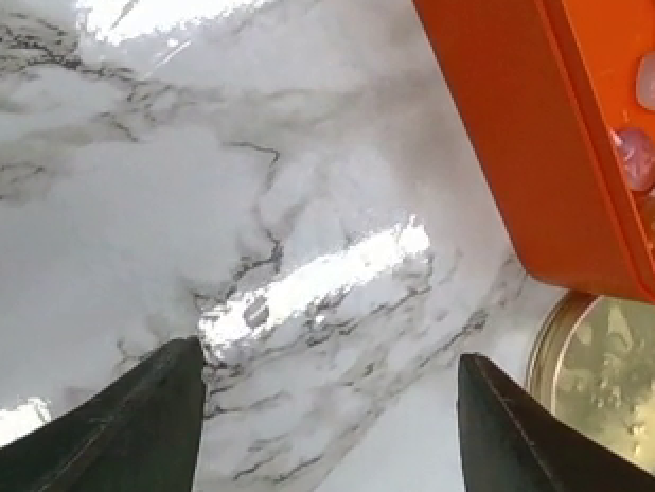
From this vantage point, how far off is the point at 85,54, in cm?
I'd say 22.0 cm.
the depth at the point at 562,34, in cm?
Its depth is about 22.1 cm.
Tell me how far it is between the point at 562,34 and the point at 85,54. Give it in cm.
12.6 cm
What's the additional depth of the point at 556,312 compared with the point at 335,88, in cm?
Something like 4.7 cm.
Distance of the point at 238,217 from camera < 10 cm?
no
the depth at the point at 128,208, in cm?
About 22.8 cm.
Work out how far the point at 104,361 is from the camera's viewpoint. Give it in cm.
It's about 22.9 cm away.
